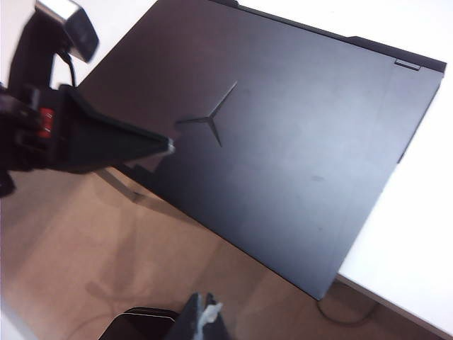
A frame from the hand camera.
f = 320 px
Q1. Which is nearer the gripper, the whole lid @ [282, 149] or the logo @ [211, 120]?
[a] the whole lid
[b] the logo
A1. a

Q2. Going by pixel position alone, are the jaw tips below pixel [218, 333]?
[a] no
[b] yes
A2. a

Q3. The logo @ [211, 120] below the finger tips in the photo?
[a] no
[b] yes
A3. a

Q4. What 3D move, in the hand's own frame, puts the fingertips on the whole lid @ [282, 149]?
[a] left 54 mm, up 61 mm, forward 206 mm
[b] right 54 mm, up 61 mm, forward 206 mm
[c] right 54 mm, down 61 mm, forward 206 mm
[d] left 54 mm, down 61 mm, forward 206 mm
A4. c

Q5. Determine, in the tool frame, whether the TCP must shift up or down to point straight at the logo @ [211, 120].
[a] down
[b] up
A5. a

